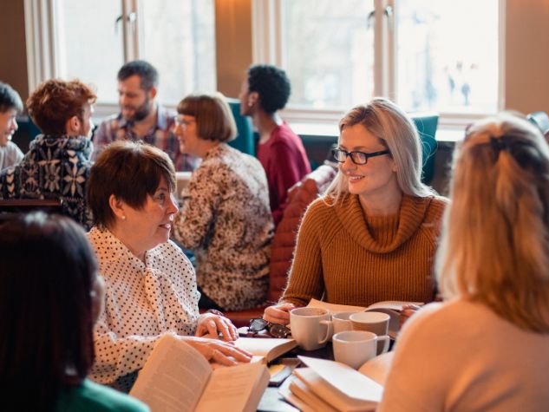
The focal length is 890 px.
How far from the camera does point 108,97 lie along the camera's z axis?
636cm

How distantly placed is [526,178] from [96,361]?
1103 millimetres

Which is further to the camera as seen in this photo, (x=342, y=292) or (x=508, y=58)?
(x=508, y=58)

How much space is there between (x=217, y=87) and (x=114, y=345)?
3951mm

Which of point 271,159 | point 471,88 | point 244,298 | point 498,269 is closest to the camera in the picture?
point 498,269

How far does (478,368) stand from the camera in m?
1.29

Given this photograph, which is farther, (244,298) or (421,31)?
(421,31)

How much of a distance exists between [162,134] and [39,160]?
1660mm

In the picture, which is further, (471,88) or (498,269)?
(471,88)

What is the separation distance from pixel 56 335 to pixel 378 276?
139 centimetres

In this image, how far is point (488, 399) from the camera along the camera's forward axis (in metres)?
1.32

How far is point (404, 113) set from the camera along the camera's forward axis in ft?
8.62

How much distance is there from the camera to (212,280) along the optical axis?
3558 mm

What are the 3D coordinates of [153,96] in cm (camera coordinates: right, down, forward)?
(-70, -64, 519)

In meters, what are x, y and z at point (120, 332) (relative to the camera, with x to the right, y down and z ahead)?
(-0.36, 0.30, 2.09)

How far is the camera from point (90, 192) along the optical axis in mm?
2231

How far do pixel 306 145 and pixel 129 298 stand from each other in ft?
10.7

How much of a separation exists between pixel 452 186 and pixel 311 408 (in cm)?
55

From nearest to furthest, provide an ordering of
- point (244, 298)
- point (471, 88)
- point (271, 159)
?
point (244, 298)
point (271, 159)
point (471, 88)

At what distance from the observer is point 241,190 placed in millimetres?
3488

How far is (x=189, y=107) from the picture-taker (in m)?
3.83

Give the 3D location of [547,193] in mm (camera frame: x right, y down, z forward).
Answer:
(408, -18, 1311)

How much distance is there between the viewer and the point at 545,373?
4.28 feet
